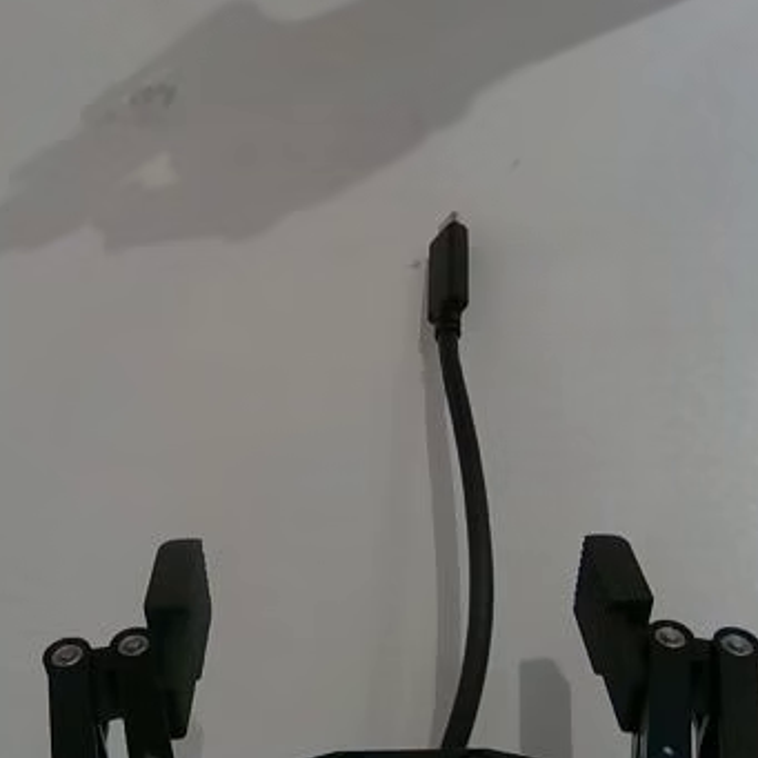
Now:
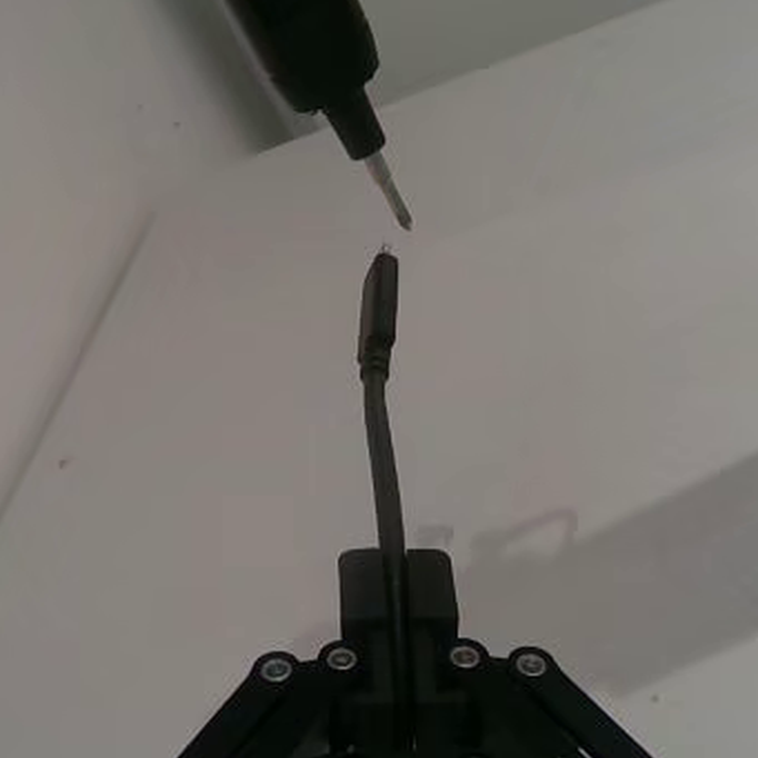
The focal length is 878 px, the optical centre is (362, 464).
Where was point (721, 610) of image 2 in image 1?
[470, 186]
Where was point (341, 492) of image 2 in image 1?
[47, 48]
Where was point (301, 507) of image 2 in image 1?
out of view
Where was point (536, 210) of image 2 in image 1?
out of view
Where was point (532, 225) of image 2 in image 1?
out of view
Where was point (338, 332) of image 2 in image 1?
out of view
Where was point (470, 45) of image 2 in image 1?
out of view
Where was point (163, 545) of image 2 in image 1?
out of view
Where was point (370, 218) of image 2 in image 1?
out of view
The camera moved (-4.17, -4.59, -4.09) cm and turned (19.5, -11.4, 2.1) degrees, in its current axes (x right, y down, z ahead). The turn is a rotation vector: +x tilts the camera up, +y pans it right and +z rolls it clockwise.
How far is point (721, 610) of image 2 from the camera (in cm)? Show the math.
In image 1: (470, 186)
Lens distortion: small
With the camera's turn undone = (470, 186) rotated by (-19.5, 11.4, -2.1) degrees = (641, 482)
Shift in y = 482 - 610 = -128 px
Pixels from centre = 482 - 464 = 18 px
Depth = (focal length * move down - pixels from centre * move ahead) / shift = (878 * (-4.59) - 18 * (-4.09)) / (-128) = (-4030.02 - (-73.62)) / (-128) = -3956.4 / (-128) = 30.9 cm
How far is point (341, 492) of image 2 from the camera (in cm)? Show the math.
In image 1: (47, 48)
Lens distortion: small
With the camera's turn undone = (47, 48) rotated by (-19.5, 11.4, -2.1) degrees = (245, 392)
Shift in y = 392 - 492 = -100 px
Pixels from centre = 392 - 464 = -72 px
Depth = (focal length * move down - pixels from centre * move ahead) / shift = (878 * (-4.59) - (-72) * (-4.09)) / (-100) = (-4030.02 - 294.48) / (-100) = -4324.5 / (-100) = 43.2 cm
